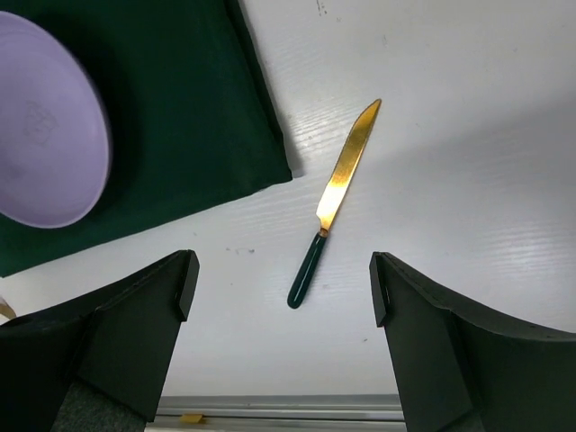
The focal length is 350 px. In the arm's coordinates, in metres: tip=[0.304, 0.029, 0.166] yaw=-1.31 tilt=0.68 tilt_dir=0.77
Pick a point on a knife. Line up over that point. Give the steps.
Knife: at (346, 164)
Where the gripper would land: (359, 188)
Offset right in the image ≈ -0.010 m
Offset up in the image ≈ 0.019 m
Image right, in the arm's axes = (cos(yaw), sin(yaw)) = (cos(-1.31), sin(-1.31)) = (0.258, -0.966)
Image up, in the arm's axes = (-sin(yaw), cos(yaw)) = (0.966, 0.258)
Move = offset right · image right + offset up · image up = -0.010 · (0.258, -0.966) + 0.019 · (0.966, 0.258) = (0.016, 0.015) m
Goal = tip + move = (0.304, 0.029) + (0.016, 0.015) = (0.320, 0.044) m
Distance to move = √(0.016² + 0.015²) = 0.022 m
Lined up before the move (within 0.02 m)? 0.022 ≥ 0.02, so no
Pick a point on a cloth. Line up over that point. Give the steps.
Cloth: at (173, 67)
Where the gripper would land: (359, 188)
Offset right in the image ≈ -0.164 m
Offset up in the image ≈ 0.095 m
Image right, in the arm's axes = (cos(yaw), sin(yaw)) = (cos(-1.31), sin(-1.31)) = (0.258, -0.966)
Image up, in the arm's axes = (-sin(yaw), cos(yaw)) = (0.966, 0.258)
Move = offset right · image right + offset up · image up = -0.164 · (0.258, -0.966) + 0.095 · (0.966, 0.258) = (0.049, 0.183) m
Goal = tip + move = (0.304, 0.029) + (0.049, 0.183) = (0.353, 0.212) m
Distance to move = √(0.049² + 0.183²) = 0.189 m
Lined up before the move (within 0.02 m)? 0.189 ≥ 0.02, so no
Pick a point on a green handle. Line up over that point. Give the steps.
Green handle: at (301, 285)
Where the gripper would land: (359, 188)
Offset right in the image ≈ -0.046 m
Offset up in the image ≈ -0.092 m
Image right, in the arm's axes = (cos(yaw), sin(yaw)) = (cos(-1.31), sin(-1.31)) = (0.258, -0.966)
Image up, in the arm's axes = (-sin(yaw), cos(yaw)) = (0.966, 0.258)
Move = offset right · image right + offset up · image up = -0.046 · (0.258, -0.966) + (-0.092) · (0.966, 0.258) = (-0.101, 0.021) m
Goal = tip + move = (0.304, 0.029) + (-0.101, 0.021) = (0.203, 0.050) m
Distance to move = √((-0.101)² + 0.021²) = 0.103 m
Lined up before the move (within 0.02 m)? 0.103 ≥ 0.02, so no
